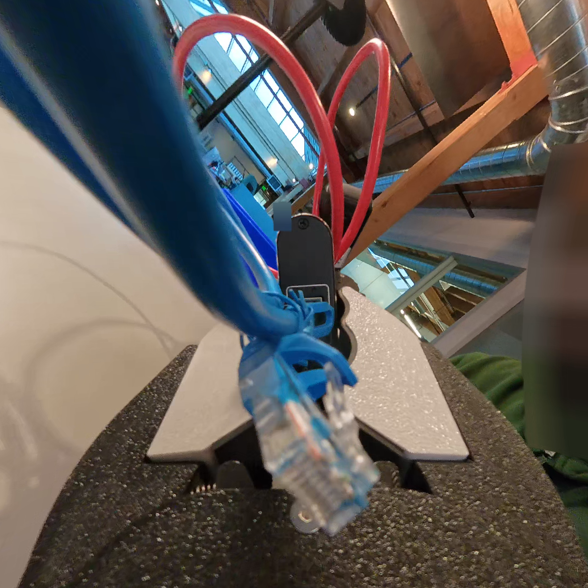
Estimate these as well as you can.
> Find the distance between the spot at column 401, row 285 and the camera.
about 4883 millimeters
> What is the depth value of the spot at column 461, row 15?
about 1902 millimeters
> Give me the depth of the spot at column 101, row 59.
about 30 millimeters
> Out of the spot at column 185, row 361 and the spot at column 470, row 165, which one is the farther away?
the spot at column 470, row 165
> Estimate the distance between the camera and the spot at column 504, row 410.
about 329 millimeters
> Depth estimate for the spot at column 190, row 372, please.
about 83 millimeters
